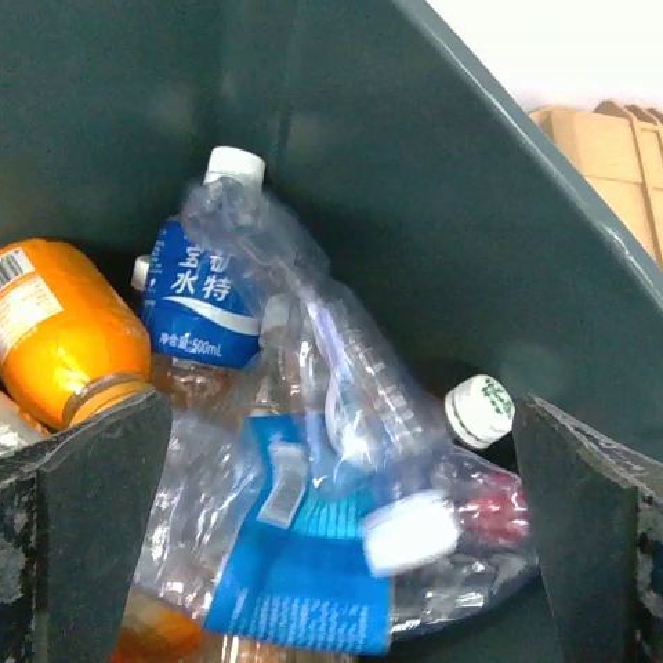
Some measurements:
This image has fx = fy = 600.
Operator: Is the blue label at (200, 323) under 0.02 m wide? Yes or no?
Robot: no
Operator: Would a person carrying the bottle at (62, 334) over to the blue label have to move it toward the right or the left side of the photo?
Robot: right
